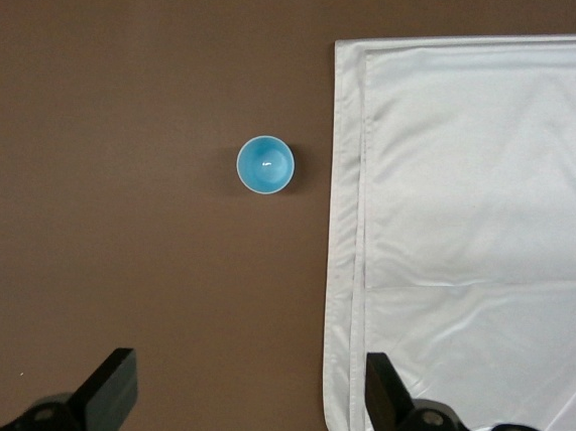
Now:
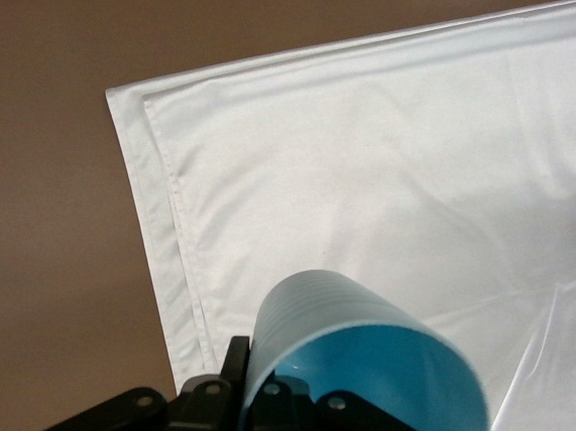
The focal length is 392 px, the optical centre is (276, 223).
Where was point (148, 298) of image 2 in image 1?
[324, 212]
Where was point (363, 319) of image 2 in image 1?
moved
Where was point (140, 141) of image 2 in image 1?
[350, 86]
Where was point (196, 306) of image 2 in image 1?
[360, 227]
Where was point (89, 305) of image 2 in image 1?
[276, 208]
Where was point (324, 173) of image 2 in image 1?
[491, 142]
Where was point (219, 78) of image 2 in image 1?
[426, 47]
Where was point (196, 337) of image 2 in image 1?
[354, 252]
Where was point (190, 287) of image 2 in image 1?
[359, 211]
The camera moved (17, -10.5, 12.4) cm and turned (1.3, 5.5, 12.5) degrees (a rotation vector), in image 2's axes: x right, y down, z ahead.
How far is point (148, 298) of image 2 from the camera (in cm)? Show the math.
Same point in image 1: (324, 212)
Lens distortion: small
Corrected for the turn = (324, 212) rotated by (-1.3, -5.5, -12.5) degrees = (284, 215)
Shift in x = 284 - 148 = 136 px
Pixels from centre = 284 - 276 = 8 px
Depth = (focal length × move right - pixels from centre × move ahead) / shift = (392 × 17 - 8 × 12.4) / 136 = (6664 - 99.2) / 136 = 6564.8 / 136 = 48.3 cm
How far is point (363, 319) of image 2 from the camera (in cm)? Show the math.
Same point in image 1: it moved, so can't triangulate
Depth by eye ≈ 12.2 cm
